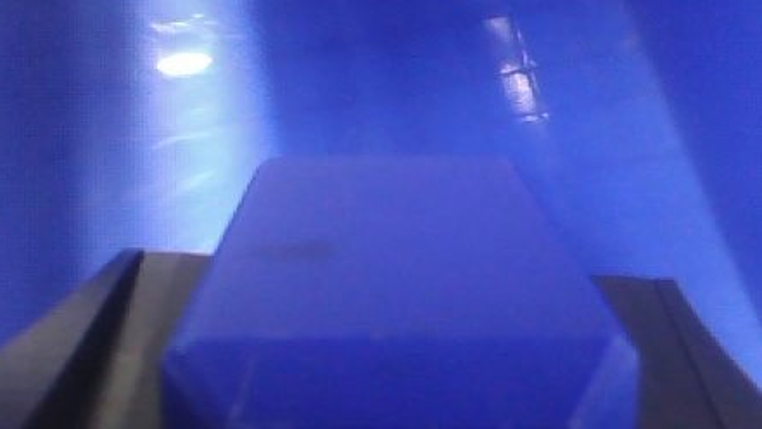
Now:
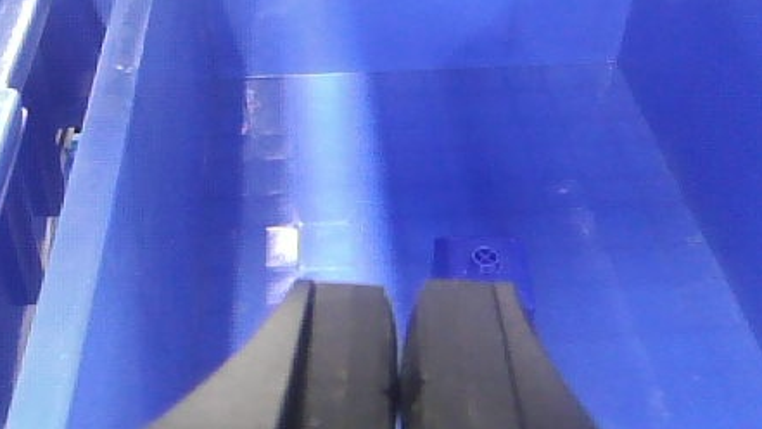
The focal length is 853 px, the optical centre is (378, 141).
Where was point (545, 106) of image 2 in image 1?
out of view
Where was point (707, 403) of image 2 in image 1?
[636, 258]
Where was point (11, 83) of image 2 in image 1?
out of view
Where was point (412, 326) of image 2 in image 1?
on the gripper
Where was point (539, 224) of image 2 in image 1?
[446, 43]
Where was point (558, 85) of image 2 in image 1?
out of view
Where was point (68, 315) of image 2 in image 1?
out of view
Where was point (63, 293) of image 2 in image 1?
out of view
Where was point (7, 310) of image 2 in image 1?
out of view
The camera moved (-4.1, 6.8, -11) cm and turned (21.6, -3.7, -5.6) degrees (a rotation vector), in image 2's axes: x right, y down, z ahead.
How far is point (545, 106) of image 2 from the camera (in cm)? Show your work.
Match in image 1: out of view, so can't triangulate
Estimated depth ≈ 62.4 cm
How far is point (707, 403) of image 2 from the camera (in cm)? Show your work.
Match in image 1: (636, 258)
Lens distortion: small
Corrected for the turn = (636, 258) rotated by (-21.6, 3.7, 5.6) degrees = (708, 663)
Disparity in y = 663 − 403 = 260 px
Pixels from centre = 663 − 141 = 522 px
Depth = (focal length × move down − pixels from centre × move ahead) ÷ disparity = (853 × 6.8 − 522 × (-11)) ÷ 260 = (5800.4 − (-5742)) ÷ 260 = 11542.4 ÷ 260 = 44.4 cm
